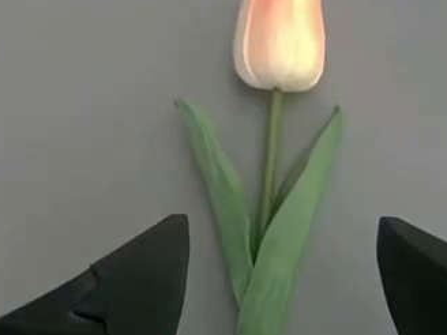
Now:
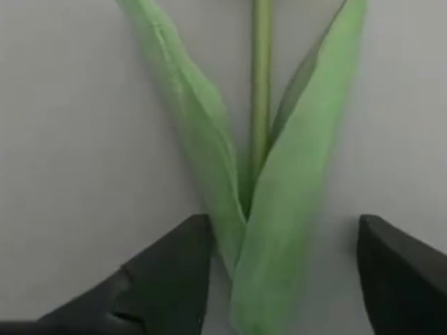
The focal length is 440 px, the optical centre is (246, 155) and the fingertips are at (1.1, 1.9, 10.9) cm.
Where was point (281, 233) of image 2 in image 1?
[277, 275]
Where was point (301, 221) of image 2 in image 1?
[292, 265]
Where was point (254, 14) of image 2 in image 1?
[268, 124]
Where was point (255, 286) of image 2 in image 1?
[256, 312]
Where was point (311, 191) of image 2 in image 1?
[300, 245]
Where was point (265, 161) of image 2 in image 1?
[269, 225]
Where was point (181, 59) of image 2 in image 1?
[217, 153]
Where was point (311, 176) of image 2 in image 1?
[300, 236]
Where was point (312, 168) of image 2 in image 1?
[301, 230]
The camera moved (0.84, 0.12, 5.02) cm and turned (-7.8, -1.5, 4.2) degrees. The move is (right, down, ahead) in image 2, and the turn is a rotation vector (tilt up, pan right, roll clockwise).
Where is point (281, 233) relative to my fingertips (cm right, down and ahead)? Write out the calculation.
In image 1: (277, 275)
Lens distortion: small
Without the rotation = (277, 275) rotated by (7.8, 1.5, -4.2) degrees = (294, 210)
Shift in y = 210 - 233 = -23 px
Pixels from centre = 210 - 155 = 55 px
Depth = (focal length * move down - pixels from centre * move ahead) / shift = (440 * 0.12 - 55 * 5.02) / (-23) = (52.8 - 276.1) / (-23) = -223.3 / (-23) = 9.7 cm
Right of the camera = (x - centre x) * depth / focal length = (281 - 246) * 9.7 / 440 = 0.8 cm
Down from the camera = (y - centre y) * depth / focal length = (233 - 155) * 9.7 / 440 = 1.7 cm
From the fingertips = (right, down, depth) - fingertips = (0.8, 1.7, 9.7) - (1.1, 1.9, 10.9) = (-0.3, -0.2, -1.2) cm
Between the fingers? yes
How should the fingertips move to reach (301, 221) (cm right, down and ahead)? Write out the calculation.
In image 1: (292, 265)
Lens distortion: small, but the point shifts too little to triangulate reliably
Estimated depth: about 9.8 cm
Right of the camera = (x - centre x) * depth / focal length = (301 - 246) * 9.8 / 440 = 1.2 cm
Down from the camera = (y - centre y) * depth / focal length = (221 - 155) * 9.8 / 440 = 1.5 cm
From the fingertips = (right, down, depth) - fingertips = (1.2, 1.5, 9.8) - (1.1, 1.9, 10.9) = (0.1, -0.4, -1.1) cm
Between the fingers? yes
